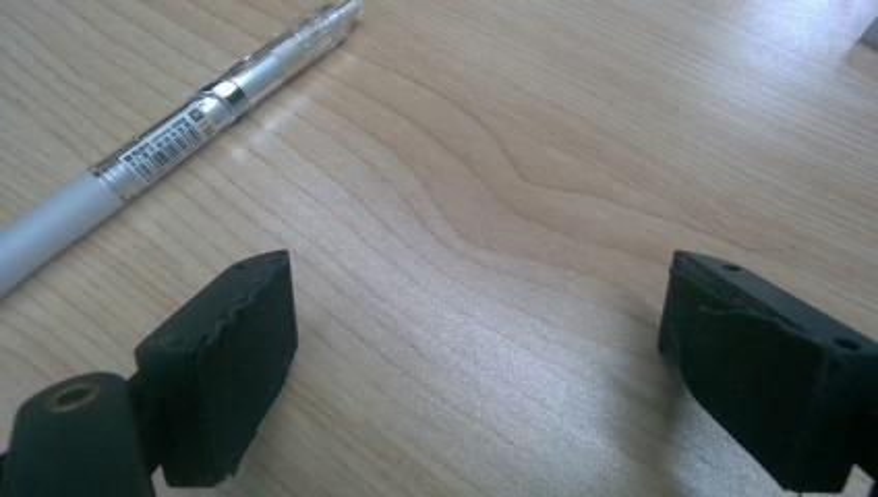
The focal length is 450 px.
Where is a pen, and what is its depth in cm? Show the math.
Position in the image: (75, 210)
Edges: (161, 123), (185, 156)
Span in pixels = √((185 − 161)² + (156 − 123)²) = 41 px
True span ≈ 1.0 cm
Distance from the camera = focal length × true span ÷ span in pixels = 450 × 1.0 ÷ 41 = 11.0 cm
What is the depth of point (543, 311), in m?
0.105
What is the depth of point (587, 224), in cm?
11.6
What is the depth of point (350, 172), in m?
0.125
